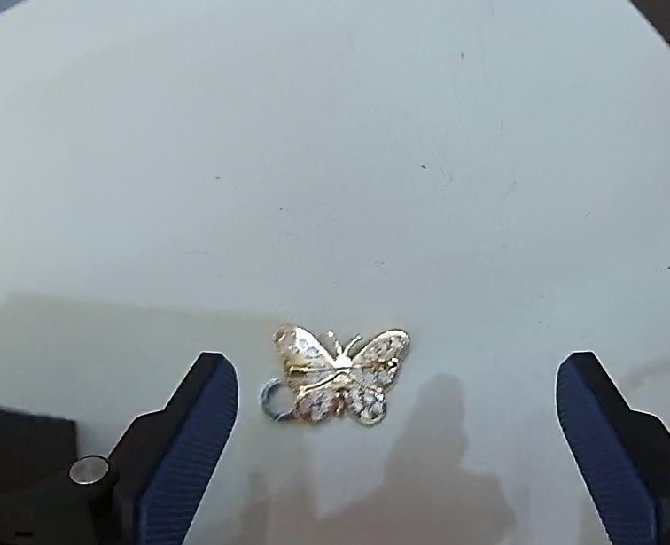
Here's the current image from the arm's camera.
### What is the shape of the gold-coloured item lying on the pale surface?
A butterfly

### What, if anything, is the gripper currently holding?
Nothing

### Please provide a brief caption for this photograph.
Shiny ornament between open gripper fingers

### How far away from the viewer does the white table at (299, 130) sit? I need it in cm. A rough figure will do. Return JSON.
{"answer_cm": 19}

